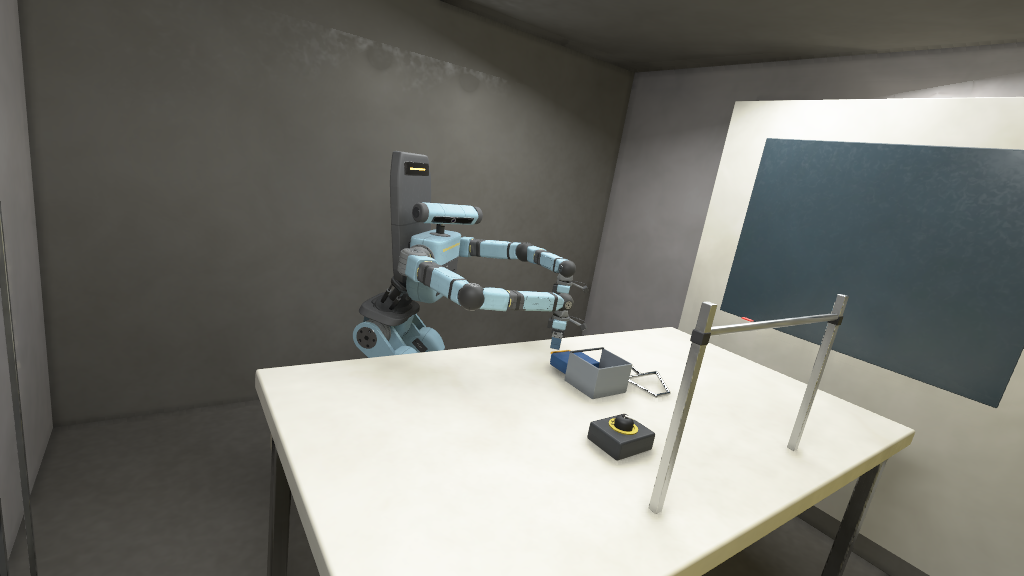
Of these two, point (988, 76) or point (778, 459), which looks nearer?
point (778, 459)

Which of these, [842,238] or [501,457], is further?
[842,238]

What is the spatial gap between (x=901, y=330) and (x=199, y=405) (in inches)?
145.81

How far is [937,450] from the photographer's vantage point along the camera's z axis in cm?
217.7

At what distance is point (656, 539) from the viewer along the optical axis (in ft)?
3.599

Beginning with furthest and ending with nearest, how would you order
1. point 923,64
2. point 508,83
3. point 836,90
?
1. point 508,83
2. point 836,90
3. point 923,64

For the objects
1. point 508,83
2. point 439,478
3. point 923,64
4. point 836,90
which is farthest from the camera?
point 508,83

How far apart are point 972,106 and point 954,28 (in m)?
0.379

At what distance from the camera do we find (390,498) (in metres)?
1.091

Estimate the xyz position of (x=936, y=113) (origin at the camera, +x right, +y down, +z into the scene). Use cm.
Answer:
(190.0, -78.1, 216.1)

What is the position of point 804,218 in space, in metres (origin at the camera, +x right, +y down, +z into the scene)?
(1.582, -0.376, 2.610)

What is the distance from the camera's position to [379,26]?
274.9 centimetres

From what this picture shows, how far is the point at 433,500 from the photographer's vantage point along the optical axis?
1107 mm

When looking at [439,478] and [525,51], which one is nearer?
[439,478]

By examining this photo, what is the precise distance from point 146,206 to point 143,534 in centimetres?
149.8

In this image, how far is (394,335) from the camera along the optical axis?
2.366 m

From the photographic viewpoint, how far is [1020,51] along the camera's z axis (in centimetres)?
216.8

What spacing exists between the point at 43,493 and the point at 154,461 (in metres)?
0.383

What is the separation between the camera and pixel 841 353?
2.480m

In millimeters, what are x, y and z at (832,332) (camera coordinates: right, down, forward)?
(997, 139, 1502)

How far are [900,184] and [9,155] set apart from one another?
12.282 feet

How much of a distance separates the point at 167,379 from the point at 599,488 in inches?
100.12

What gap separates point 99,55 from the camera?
2137 millimetres
